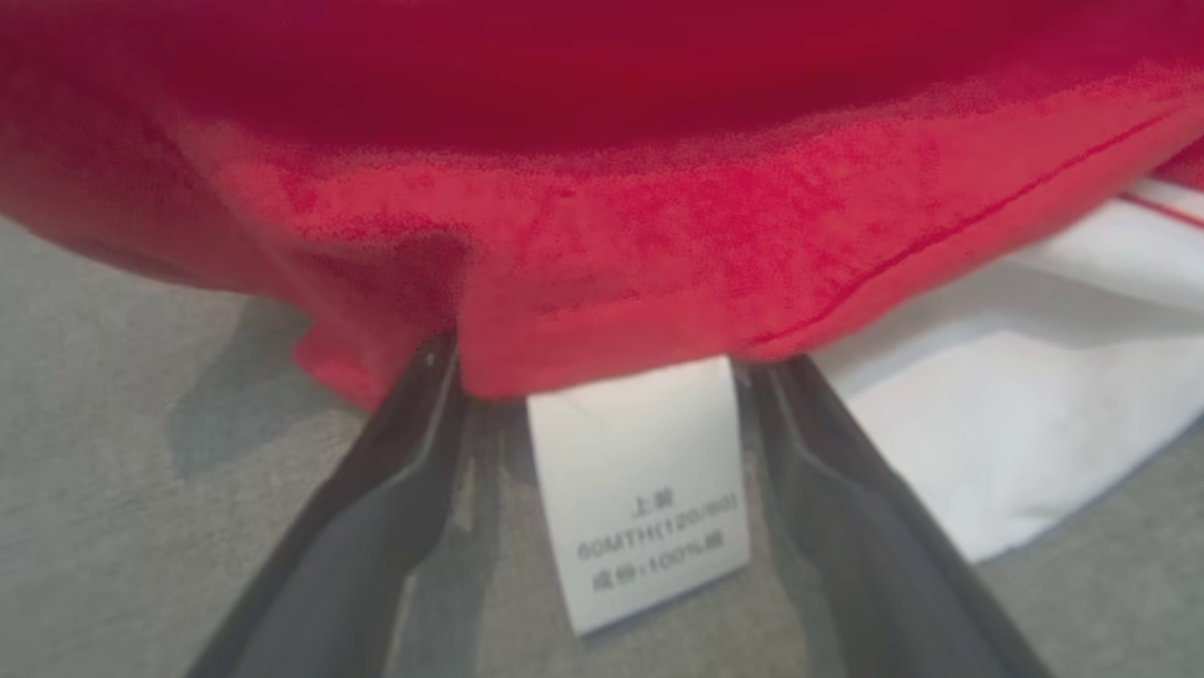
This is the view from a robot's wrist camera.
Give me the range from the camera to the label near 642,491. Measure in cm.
8.8
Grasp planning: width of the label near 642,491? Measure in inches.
1.0
